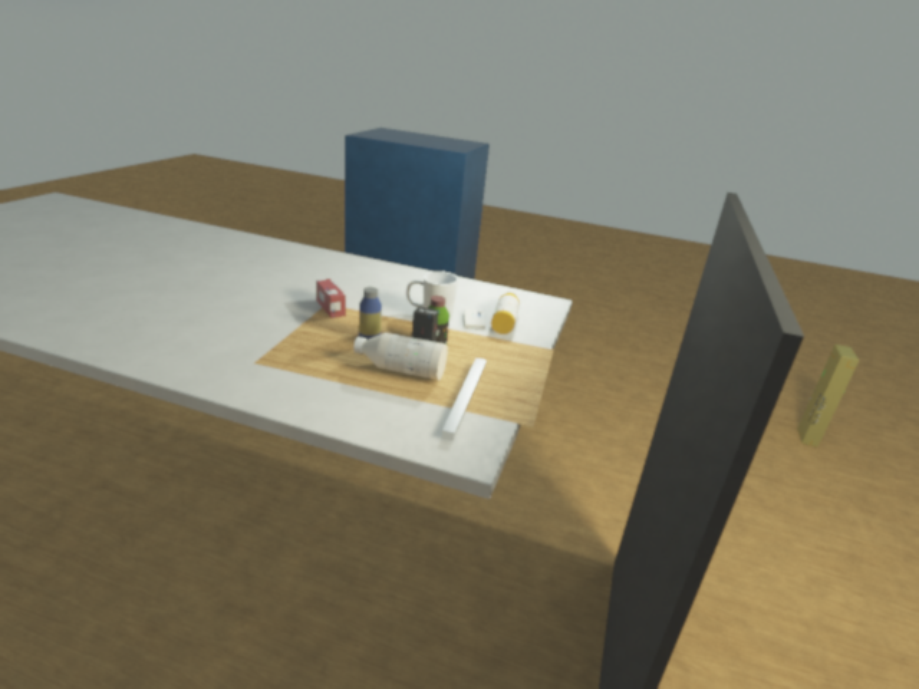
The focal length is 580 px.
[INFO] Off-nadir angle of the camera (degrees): 62 deg
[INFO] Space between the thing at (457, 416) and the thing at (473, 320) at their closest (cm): 16 cm
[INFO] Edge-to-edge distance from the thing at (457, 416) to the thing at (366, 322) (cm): 21 cm
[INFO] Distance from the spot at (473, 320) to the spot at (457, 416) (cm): 39 cm
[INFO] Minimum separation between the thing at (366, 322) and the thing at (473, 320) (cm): 19 cm
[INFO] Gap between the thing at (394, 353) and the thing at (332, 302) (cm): 18 cm
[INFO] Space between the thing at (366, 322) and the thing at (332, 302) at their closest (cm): 9 cm
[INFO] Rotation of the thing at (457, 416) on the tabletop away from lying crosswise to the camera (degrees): 76 deg
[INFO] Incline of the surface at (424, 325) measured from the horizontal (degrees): 90 deg
